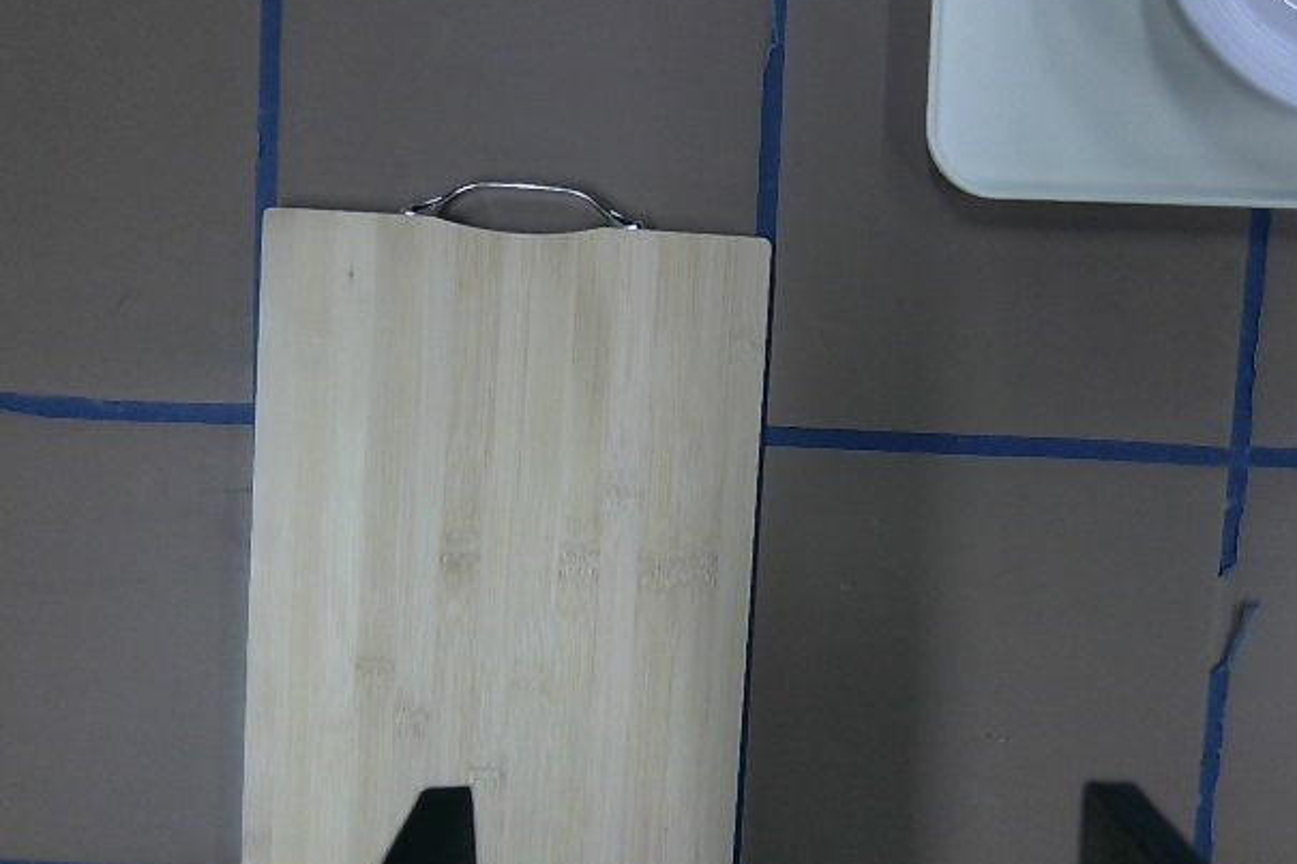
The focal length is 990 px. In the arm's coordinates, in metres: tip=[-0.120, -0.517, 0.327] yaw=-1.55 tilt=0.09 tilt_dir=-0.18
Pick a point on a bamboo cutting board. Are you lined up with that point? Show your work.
Bamboo cutting board: pixel (507, 462)
Spot straight below the gripper: (711, 556)
Error right in the image ≈ -0.099 m
Error up in the image ≈ 0.049 m
Image right, in the arm's axes = (cos(yaw), sin(yaw)) = (cos(-1.55), sin(-1.55)) = (0.021, -1.000)
Image up, in the arm's axes = (-sin(yaw), cos(yaw)) = (1.000, 0.021)
Move = error right * image right + error up * image up = -0.099 * (0.021, -1.000) + 0.049 * (1.000, 0.021) = (0.047, 0.100) m
New position = tip + move = (-0.120, -0.517) + (0.047, 0.100) = (-0.073, -0.417) m
Distance to move = sqrt(0.047^2 + 0.100^2) = 0.110 m
Lined up (within 0.02 m)? 0.110 >= 0.02, so no
